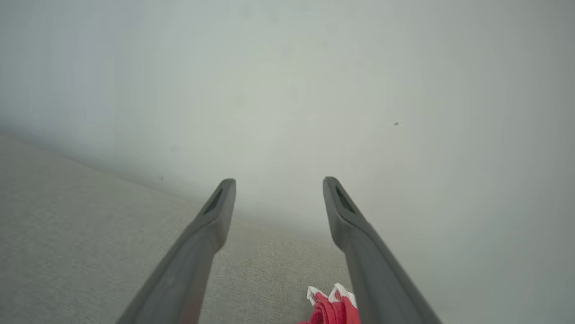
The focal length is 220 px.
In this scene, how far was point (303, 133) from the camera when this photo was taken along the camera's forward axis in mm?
400

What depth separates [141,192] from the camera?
1.085 ft

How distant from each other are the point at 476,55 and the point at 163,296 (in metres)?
0.461

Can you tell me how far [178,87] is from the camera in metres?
0.376

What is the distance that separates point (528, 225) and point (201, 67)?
748 mm

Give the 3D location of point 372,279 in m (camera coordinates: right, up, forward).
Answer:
(0.024, -0.033, 0.061)

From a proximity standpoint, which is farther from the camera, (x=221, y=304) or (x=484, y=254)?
(x=484, y=254)

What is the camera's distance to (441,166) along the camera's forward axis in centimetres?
41.2

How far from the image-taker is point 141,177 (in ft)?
1.563

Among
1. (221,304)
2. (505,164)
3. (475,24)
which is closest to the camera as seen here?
(221,304)

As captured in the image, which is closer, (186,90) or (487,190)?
(186,90)

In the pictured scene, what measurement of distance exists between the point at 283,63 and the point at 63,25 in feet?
1.198

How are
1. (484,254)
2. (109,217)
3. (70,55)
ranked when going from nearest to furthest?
(109,217), (70,55), (484,254)

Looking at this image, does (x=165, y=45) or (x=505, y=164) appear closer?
(x=165, y=45)

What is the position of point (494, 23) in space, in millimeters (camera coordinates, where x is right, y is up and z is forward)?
(303, 199, 303)

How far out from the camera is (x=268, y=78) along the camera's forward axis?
35.9 cm

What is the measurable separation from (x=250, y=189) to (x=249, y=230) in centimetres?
13.3

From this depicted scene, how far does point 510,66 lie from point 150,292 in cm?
50.1

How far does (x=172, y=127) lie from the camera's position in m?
0.412

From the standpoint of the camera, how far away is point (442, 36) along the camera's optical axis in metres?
0.317

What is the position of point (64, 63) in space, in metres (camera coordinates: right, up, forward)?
(-0.388, 0.169, 0.366)

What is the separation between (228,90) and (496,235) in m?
0.654

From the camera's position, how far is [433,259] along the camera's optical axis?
534 millimetres
